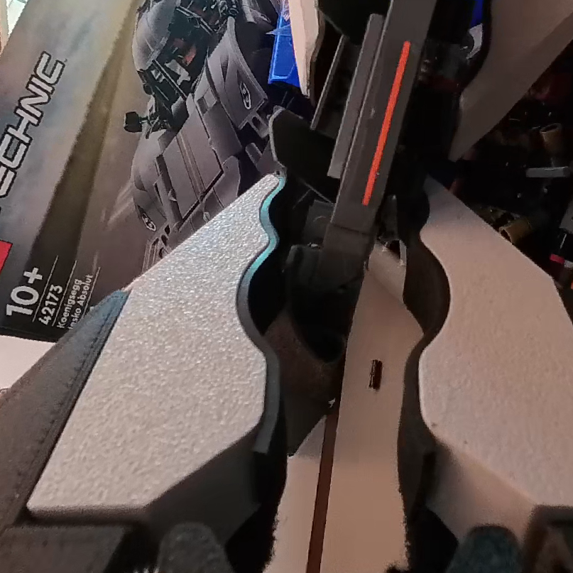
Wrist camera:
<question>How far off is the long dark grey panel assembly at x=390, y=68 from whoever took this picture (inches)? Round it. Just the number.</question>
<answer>4</answer>
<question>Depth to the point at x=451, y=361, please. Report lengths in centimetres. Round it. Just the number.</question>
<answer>8</answer>
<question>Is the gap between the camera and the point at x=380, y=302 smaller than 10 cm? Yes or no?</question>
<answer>no</answer>
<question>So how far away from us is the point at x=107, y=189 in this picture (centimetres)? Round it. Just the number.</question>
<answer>37</answer>
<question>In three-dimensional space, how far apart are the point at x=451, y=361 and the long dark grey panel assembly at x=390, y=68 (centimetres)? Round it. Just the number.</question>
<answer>5</answer>
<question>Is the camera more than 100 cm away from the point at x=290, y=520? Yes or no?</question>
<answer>no</answer>
